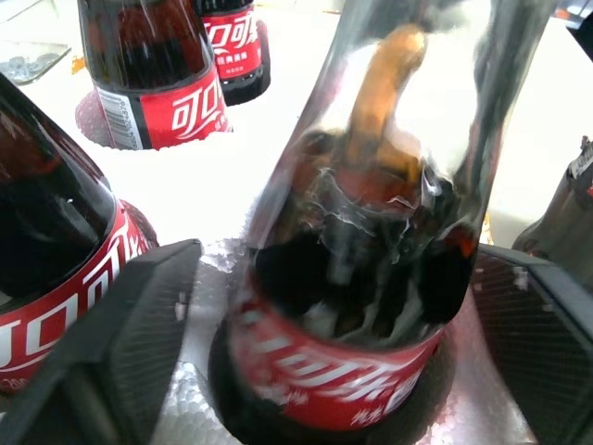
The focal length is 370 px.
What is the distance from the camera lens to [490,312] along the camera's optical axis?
8.5cm

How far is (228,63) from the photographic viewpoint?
0.628ft

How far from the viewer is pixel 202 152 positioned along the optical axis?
137 millimetres

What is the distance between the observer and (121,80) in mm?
125

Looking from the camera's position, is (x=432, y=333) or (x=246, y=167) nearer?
(x=432, y=333)

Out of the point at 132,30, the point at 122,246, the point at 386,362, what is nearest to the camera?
the point at 386,362

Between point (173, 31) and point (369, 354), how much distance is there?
4.66 inches

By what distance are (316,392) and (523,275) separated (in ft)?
0.152

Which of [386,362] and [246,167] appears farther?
[246,167]

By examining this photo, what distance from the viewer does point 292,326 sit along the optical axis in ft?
0.214

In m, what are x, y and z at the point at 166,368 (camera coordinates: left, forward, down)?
(0.027, 0.077, 0.030)

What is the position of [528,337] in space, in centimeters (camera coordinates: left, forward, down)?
(-4.5, 7.1, 2.2)

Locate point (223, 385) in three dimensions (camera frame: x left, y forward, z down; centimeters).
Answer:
(1.6, 8.0, 3.5)

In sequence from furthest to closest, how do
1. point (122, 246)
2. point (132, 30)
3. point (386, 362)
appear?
point (132, 30), point (122, 246), point (386, 362)

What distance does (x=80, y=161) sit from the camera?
81 millimetres

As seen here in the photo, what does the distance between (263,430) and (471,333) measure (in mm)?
54

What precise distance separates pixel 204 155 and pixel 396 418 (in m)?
0.105

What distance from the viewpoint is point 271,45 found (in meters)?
0.221

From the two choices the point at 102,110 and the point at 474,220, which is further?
the point at 102,110

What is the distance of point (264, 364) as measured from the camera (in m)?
0.073

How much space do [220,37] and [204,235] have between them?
122 mm

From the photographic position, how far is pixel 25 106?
0.224 ft

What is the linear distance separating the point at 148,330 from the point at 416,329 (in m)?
0.050
